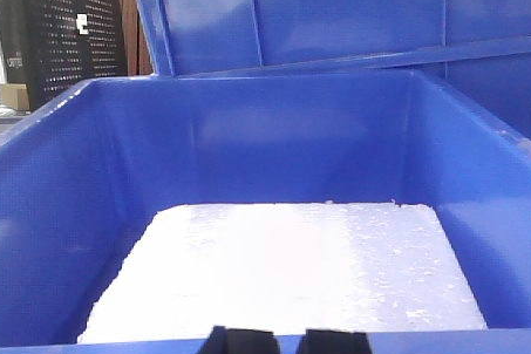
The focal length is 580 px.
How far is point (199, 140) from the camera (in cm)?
64.0
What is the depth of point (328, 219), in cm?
47.9
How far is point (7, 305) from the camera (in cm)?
36.4
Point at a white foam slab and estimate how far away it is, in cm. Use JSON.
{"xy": [284, 269], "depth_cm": 40.8}
